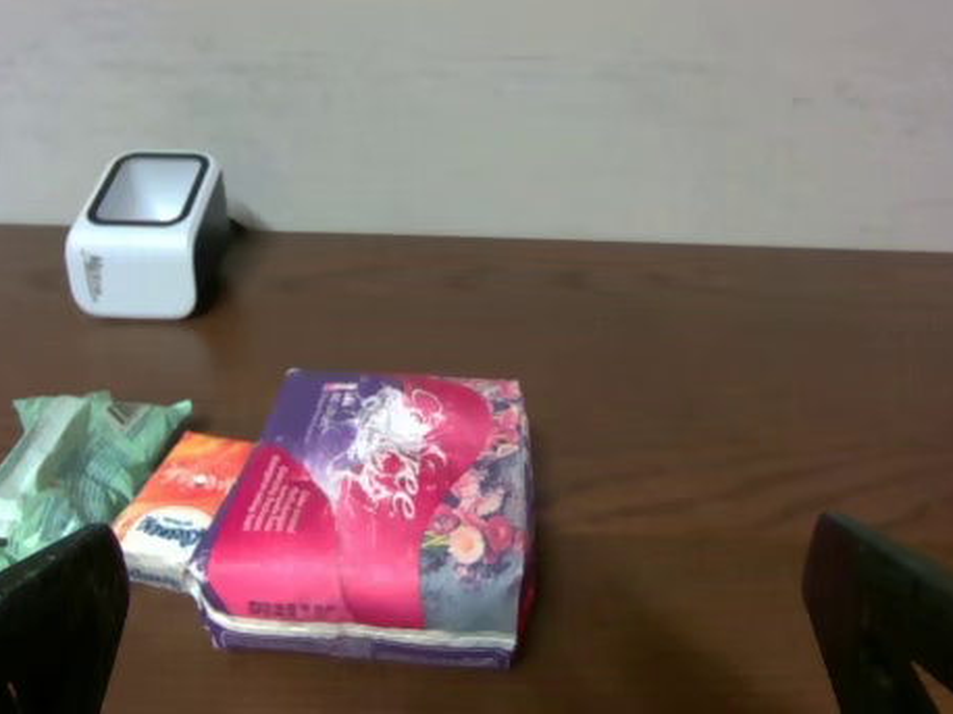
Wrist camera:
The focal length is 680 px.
[request] Which way is the green packet located at (69, 477), left or right of the gripper jaws? Answer in a sentence.
[reply] For the green packet located at (69, 477), it's left.
